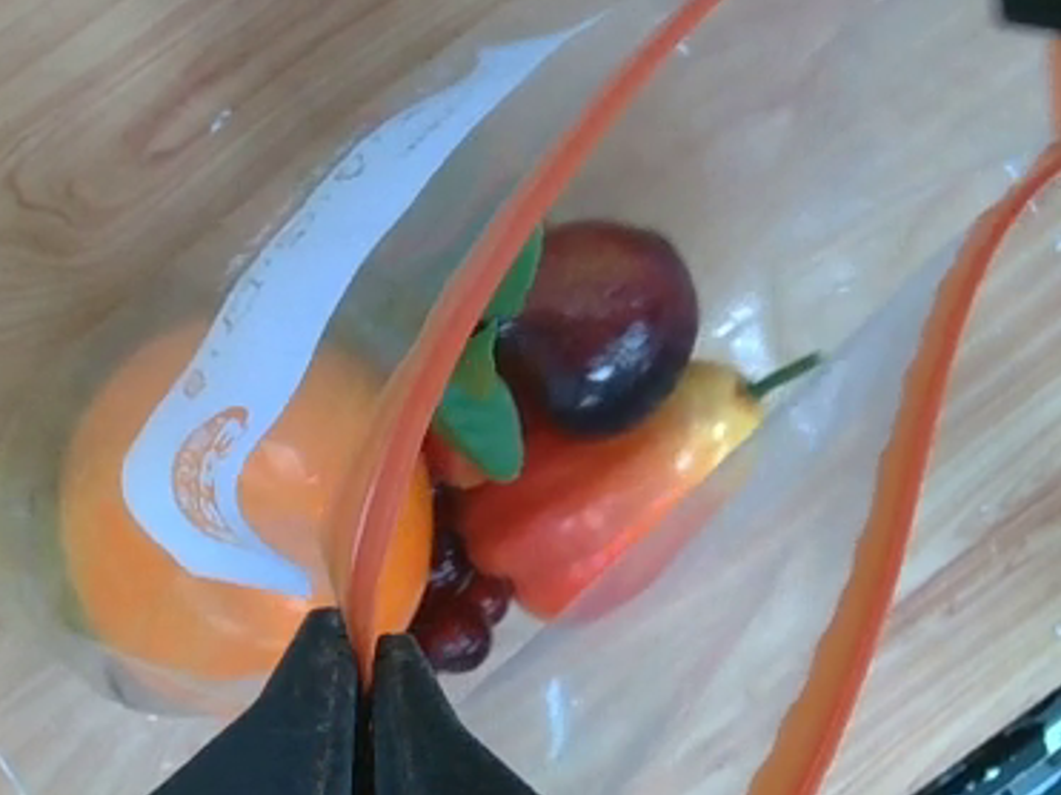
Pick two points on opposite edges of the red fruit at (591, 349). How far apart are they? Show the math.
Physical size ~ 4.7 cm
Endpoints: (555, 422), (649, 233)
Apparent size = sqrt((649 - 555)**2 + (422 - 233)**2) = 211 px
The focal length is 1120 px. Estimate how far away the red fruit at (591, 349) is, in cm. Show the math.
Depth = focal length * physical size / apparent size = 1120 * 4.7 / 211 = 24.9 cm
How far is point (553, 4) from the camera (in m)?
0.38
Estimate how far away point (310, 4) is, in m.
0.37
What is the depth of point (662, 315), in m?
0.24
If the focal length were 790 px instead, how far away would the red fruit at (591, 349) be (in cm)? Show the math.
Depth = focal length * physical size / apparent size = 790 * 4.7 / 211 = 17.6 cm
